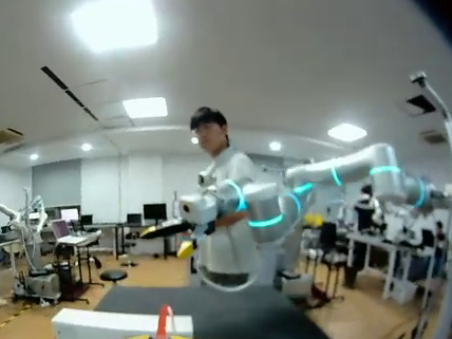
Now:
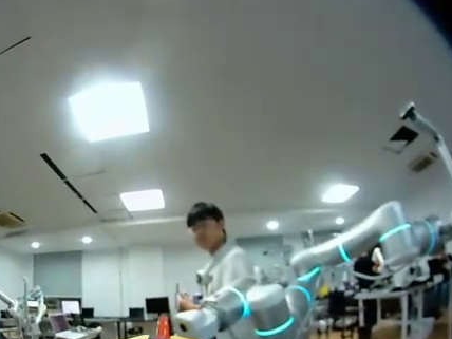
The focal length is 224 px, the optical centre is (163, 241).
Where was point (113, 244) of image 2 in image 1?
[113, 151]
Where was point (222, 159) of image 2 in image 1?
[229, 75]
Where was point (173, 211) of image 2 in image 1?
[176, 120]
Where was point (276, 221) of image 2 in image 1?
[279, 142]
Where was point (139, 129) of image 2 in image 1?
[146, 40]
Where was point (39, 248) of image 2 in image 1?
[38, 160]
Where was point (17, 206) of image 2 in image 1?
[15, 122]
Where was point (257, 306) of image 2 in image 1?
[251, 198]
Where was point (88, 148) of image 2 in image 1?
[90, 58]
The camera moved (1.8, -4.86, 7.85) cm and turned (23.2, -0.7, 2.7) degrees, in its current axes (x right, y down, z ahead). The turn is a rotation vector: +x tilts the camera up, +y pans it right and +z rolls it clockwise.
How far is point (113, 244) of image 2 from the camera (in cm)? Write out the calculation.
Same point in image 1: (113, 151)
Lens distortion: too large to triangulate
Depth ≈ 517.2 cm
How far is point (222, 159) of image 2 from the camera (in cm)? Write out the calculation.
Same point in image 1: (229, 75)
Lens distortion: too large to triangulate
Depth ≈ 248.1 cm
